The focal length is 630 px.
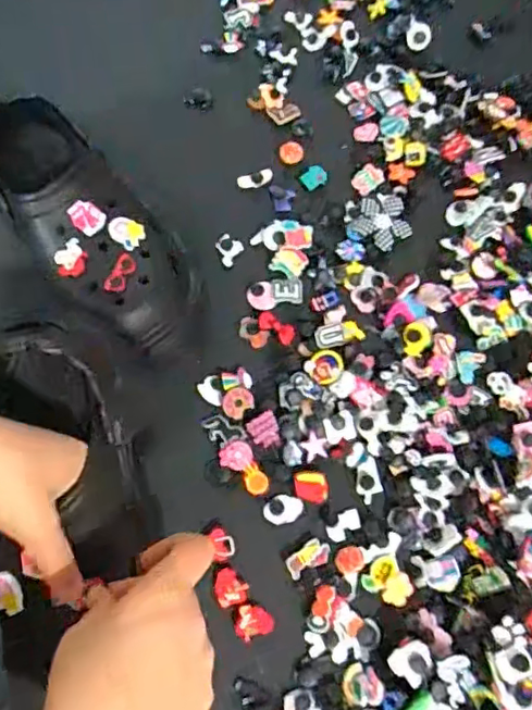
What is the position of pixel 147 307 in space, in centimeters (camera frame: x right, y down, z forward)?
(-8.9, -3.6, 47.6)

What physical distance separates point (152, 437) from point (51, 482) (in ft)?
0.477

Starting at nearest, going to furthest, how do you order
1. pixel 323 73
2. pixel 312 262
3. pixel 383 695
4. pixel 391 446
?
pixel 383 695, pixel 391 446, pixel 312 262, pixel 323 73

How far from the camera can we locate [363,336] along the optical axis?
526 mm

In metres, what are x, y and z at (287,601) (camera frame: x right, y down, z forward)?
(0.016, 0.179, 0.459)

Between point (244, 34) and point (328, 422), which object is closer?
point (328, 422)

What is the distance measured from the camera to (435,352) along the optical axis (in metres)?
0.515

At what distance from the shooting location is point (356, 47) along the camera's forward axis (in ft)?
2.079

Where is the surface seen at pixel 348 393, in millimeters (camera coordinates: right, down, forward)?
(67, 31, 507)

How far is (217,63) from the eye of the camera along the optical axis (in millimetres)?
635

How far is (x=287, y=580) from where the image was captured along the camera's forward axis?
46.4 cm

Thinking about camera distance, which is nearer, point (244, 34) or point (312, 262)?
point (312, 262)

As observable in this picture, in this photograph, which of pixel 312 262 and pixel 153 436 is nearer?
pixel 153 436

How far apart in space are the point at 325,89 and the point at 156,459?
15.56 inches

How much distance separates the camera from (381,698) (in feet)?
1.383

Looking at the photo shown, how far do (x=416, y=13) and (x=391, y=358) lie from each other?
15.01 inches

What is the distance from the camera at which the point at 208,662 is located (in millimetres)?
324

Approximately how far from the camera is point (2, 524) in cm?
34.2

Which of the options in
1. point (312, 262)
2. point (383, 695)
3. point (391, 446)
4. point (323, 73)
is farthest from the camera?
point (323, 73)

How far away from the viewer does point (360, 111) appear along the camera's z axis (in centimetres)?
60.3

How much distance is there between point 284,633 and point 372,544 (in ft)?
0.293

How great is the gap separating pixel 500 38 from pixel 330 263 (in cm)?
32.7

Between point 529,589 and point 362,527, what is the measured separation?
4.95 inches
